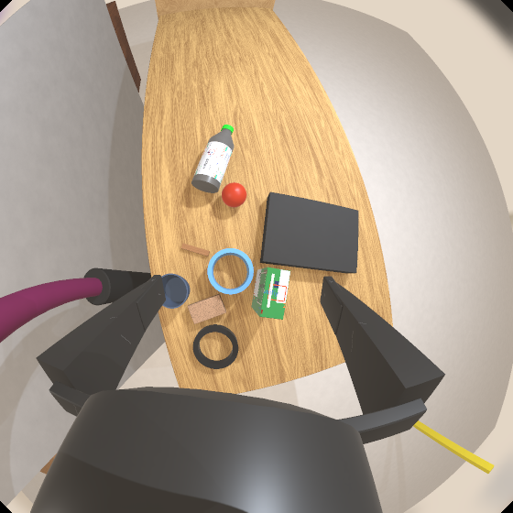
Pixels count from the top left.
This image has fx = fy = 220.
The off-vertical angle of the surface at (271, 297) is 90°.
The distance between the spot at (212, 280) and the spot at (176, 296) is 10.1 cm.
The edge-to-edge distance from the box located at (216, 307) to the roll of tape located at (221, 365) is 1.7 cm.
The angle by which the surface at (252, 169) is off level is 0°.
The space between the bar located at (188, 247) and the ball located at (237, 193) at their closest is 10.8 cm.
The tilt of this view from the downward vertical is 9°.
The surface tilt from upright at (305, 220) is 90°.
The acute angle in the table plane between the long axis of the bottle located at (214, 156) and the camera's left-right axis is 75°.
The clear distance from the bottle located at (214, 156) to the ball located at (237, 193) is 0.8 cm.
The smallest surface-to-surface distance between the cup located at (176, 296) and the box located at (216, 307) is 1.0 cm.
